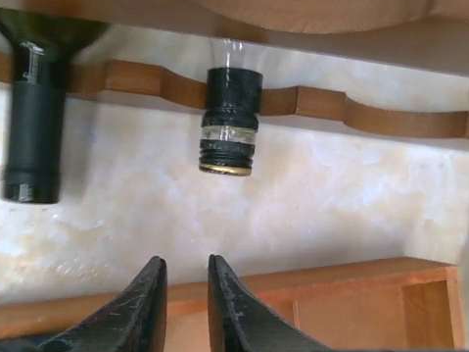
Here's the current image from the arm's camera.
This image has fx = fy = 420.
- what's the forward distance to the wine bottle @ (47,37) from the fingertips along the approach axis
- ~11.1 cm
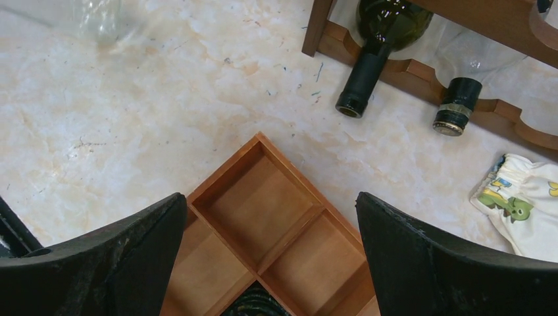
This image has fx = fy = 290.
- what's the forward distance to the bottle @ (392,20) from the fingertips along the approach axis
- ~19.5 cm
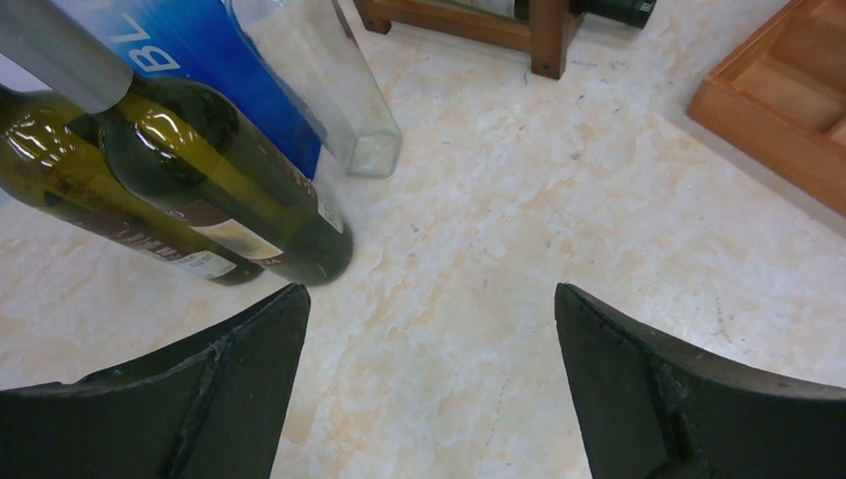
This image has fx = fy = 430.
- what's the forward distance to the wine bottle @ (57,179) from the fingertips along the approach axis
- ~10.2 cm
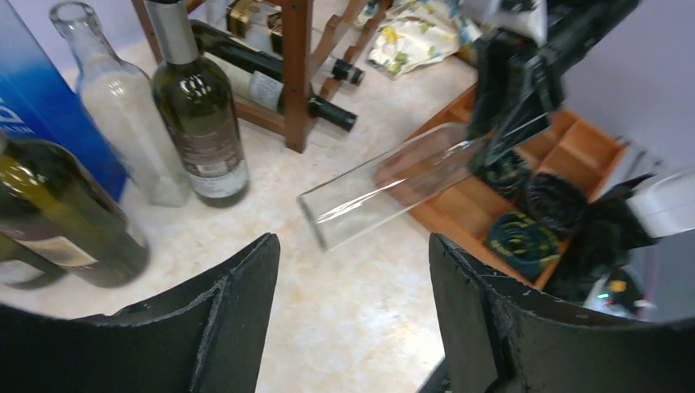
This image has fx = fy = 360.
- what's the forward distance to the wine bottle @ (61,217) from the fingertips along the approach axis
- ~8.7 cm
